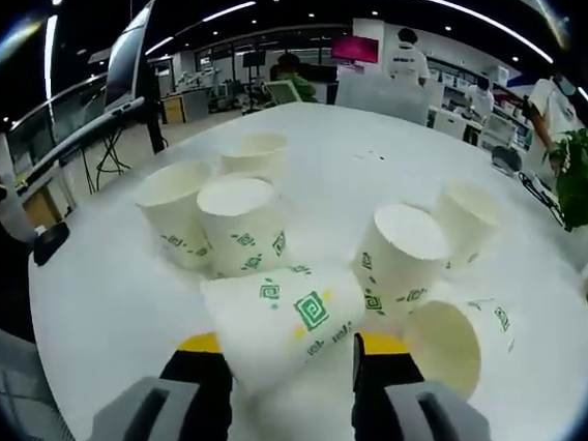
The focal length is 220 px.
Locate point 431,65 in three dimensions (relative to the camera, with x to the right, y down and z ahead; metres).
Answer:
(2.565, -2.931, 2.673)

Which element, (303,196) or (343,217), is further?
(303,196)

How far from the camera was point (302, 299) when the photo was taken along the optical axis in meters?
0.098

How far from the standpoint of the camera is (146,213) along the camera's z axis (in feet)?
0.463

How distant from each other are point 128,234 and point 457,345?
345 mm

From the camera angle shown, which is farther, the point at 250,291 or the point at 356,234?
the point at 356,234

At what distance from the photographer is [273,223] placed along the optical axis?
0.143 metres

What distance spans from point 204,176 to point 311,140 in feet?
1.198

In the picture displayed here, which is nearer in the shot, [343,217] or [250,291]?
[250,291]

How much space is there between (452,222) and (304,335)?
151mm

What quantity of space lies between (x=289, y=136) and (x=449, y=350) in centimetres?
51.6

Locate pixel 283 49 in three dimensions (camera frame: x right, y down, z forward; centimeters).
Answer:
(-23.7, -399.3, 388.8)

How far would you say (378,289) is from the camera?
0.122m

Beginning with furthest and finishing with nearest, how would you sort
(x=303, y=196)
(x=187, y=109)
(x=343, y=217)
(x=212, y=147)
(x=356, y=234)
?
(x=187, y=109)
(x=212, y=147)
(x=303, y=196)
(x=343, y=217)
(x=356, y=234)

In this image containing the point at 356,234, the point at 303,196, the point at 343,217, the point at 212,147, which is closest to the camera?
the point at 356,234

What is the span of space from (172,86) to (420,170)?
586.6 cm

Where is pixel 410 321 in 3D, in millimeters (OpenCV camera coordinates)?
(82, 70, 125)

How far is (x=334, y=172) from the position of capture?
0.347 m

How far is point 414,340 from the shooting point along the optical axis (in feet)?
0.387

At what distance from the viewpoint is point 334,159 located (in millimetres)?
390

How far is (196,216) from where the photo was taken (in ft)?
0.504

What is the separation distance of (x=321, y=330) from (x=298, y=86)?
191.6cm

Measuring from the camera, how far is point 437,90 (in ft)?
5.958
